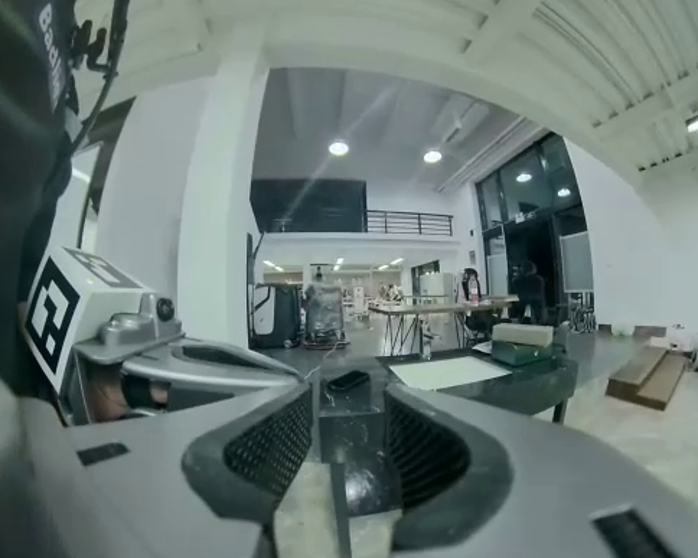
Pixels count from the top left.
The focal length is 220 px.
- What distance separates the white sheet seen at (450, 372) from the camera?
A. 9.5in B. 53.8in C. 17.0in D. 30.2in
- D
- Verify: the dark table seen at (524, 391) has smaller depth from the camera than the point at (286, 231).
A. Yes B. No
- A
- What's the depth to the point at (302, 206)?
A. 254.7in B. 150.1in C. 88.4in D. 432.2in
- A
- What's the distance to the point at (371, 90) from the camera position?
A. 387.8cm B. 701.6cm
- A
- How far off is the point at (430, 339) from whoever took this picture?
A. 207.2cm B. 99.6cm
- B
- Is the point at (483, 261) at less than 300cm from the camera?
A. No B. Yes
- A
